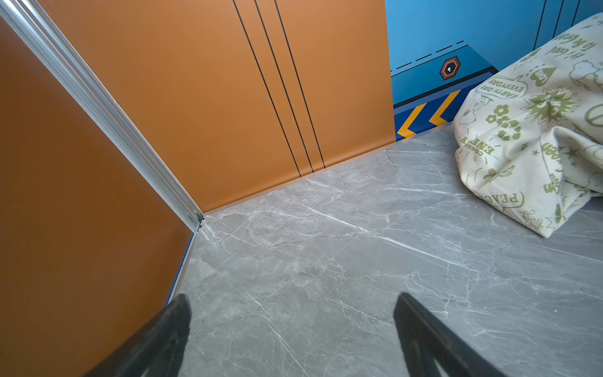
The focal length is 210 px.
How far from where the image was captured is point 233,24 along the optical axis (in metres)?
0.411

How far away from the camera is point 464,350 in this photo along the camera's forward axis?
0.063 m

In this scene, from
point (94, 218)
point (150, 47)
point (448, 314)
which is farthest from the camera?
point (150, 47)

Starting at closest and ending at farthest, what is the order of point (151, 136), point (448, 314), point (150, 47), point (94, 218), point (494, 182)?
point (448, 314) < point (494, 182) < point (94, 218) < point (150, 47) < point (151, 136)

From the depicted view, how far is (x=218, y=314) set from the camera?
14.16 inches

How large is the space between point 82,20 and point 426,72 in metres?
0.706

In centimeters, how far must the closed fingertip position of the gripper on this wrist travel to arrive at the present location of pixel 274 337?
25.9

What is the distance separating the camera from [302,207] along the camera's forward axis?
0.484m

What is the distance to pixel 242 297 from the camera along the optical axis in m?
0.367

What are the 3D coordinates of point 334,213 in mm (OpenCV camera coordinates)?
(81, 55, 435)

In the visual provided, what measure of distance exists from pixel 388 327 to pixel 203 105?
0.520 metres

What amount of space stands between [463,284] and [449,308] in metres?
0.037

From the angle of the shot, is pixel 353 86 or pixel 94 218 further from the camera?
pixel 353 86

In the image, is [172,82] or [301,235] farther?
[172,82]

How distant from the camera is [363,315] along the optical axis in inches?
11.12

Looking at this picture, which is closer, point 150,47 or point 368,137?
point 150,47

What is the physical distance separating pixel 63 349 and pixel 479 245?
596mm

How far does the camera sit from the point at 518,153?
1.003 feet

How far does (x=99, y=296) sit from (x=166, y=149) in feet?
1.039

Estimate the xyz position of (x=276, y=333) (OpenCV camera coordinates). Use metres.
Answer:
(-0.026, 0.200, 0.305)

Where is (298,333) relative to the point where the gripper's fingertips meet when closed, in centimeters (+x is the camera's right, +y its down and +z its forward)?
(0.6, 14.3, 20.0)

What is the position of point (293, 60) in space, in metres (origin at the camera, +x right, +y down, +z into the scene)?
(-0.003, -0.251, 0.453)

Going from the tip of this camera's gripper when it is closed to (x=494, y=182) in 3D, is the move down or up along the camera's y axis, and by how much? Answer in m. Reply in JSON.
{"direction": "up", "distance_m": 0.055}

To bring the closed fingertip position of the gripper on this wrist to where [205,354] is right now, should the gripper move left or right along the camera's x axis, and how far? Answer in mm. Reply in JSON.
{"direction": "left", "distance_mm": 133}

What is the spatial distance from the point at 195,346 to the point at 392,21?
66.2cm

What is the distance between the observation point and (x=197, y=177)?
58.7 cm

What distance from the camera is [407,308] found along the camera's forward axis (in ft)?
0.283
